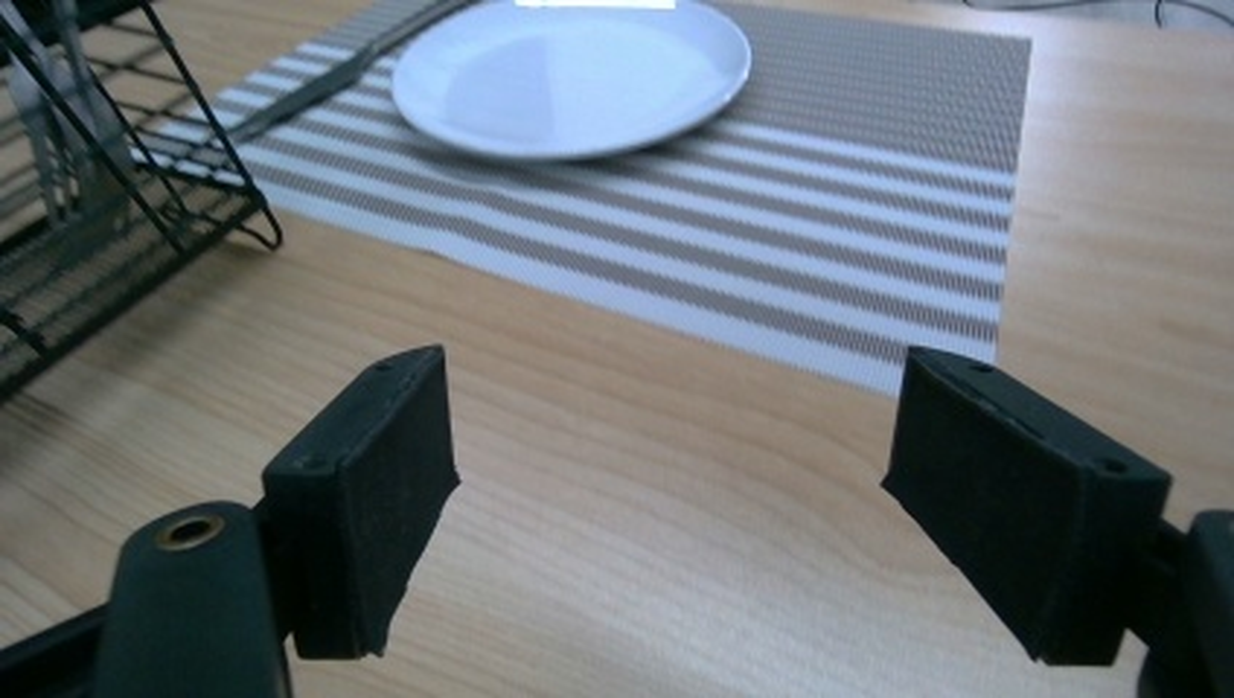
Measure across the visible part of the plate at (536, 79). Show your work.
True size ≈ 19.3 cm
Edge pixels: (394, 79), (746, 79)
Size in the image = 746 − 394 = 352 px
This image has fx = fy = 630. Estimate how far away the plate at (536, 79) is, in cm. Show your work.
Depth = focal length × true size ÷ size in the image = 630 × 19.3 ÷ 352 = 34.5 cm
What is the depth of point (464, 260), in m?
0.273
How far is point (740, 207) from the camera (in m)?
0.286
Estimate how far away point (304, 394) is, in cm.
23.2
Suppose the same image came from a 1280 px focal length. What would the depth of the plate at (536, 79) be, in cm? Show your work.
Depth = focal length × true size ÷ size in the image = 1280 × 19.3 ÷ 352 = 70.2 cm
